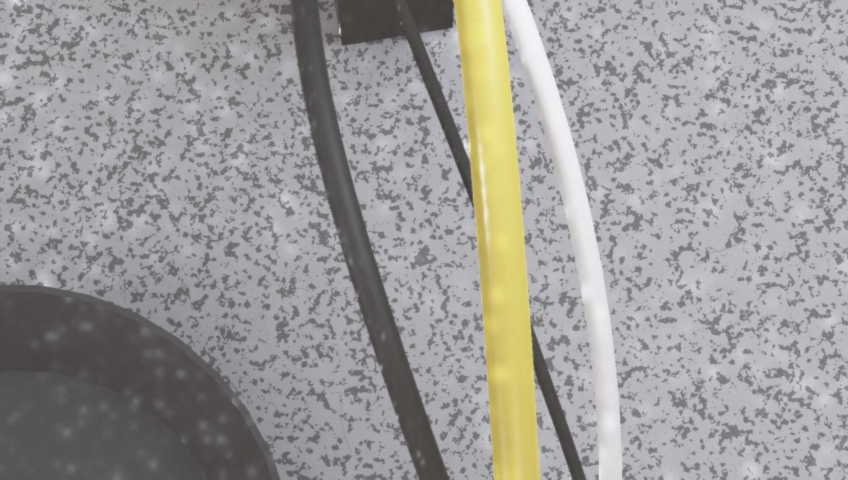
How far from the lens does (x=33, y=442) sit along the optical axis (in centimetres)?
92.2

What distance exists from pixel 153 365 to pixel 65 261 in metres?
0.074

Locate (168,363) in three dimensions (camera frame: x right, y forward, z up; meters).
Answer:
(-0.105, 0.901, -0.051)

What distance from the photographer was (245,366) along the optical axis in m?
0.936

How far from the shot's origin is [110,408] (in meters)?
0.926

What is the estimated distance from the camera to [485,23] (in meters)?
0.629

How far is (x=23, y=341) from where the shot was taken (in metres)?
0.919

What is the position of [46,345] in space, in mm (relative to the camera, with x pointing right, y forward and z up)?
(-159, 920, -44)

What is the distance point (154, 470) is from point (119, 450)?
17mm

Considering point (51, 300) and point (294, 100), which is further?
point (294, 100)

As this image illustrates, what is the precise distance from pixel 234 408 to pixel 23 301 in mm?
100

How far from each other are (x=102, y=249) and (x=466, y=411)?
173 millimetres

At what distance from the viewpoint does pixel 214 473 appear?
0.913m

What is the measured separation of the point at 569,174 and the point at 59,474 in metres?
0.314

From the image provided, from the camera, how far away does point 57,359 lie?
0.925 meters

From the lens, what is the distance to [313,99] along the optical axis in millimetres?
684

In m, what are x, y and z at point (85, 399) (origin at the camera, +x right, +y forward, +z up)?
(-0.143, 0.928, -0.068)

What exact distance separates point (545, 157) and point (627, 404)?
0.116 metres

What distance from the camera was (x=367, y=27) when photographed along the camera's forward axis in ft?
3.150
